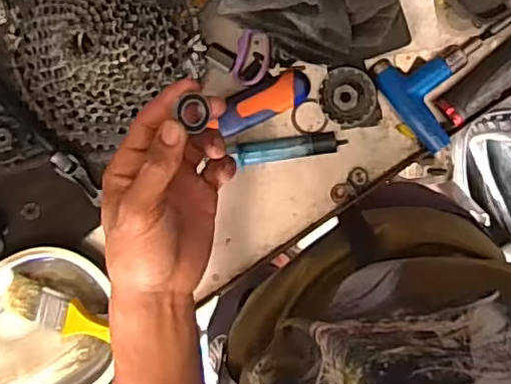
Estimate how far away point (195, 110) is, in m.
0.399
